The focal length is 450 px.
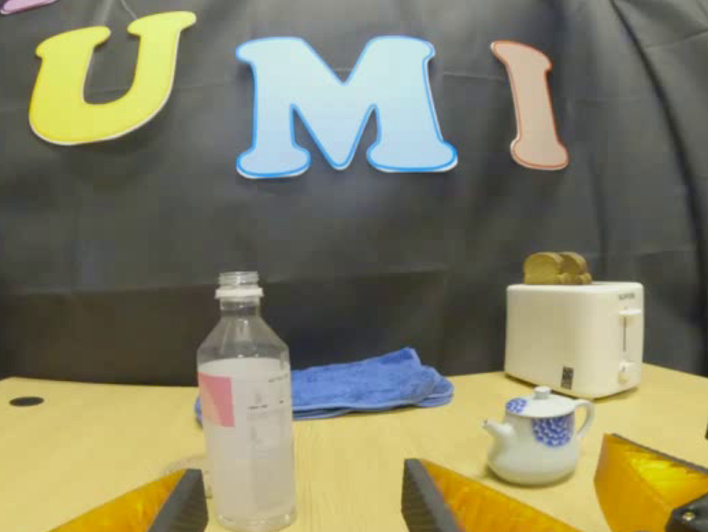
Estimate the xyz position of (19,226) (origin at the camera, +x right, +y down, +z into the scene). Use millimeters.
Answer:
(-624, -91, 648)

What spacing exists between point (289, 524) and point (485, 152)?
2.535 ft

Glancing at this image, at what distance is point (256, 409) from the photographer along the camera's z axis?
0.267 m

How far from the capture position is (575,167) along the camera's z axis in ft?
2.794

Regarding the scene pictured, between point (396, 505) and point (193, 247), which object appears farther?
point (193, 247)

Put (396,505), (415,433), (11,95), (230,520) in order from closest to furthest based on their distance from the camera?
(230,520), (396,505), (415,433), (11,95)

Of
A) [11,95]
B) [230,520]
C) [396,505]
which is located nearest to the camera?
[230,520]

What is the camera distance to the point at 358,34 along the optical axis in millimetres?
787

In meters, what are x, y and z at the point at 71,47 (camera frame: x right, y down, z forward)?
(-0.578, -0.547, 0.683)

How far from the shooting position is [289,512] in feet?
0.943

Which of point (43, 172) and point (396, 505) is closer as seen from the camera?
point (396, 505)

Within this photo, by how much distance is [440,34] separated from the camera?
32.26 inches

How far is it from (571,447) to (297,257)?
54.1 cm

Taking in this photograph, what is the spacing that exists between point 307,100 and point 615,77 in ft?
2.683

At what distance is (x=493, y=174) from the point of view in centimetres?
81.0

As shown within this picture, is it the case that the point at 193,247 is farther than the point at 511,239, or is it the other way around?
the point at 511,239

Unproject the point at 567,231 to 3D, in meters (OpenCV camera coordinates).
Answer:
(0.448, -0.084, 0.836)

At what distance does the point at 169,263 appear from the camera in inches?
27.47

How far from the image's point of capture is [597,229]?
0.851 meters

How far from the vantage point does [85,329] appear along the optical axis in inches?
26.38

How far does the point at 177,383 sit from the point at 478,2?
1.156 m

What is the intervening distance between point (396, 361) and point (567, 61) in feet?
2.946

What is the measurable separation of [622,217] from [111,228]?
1.055 m
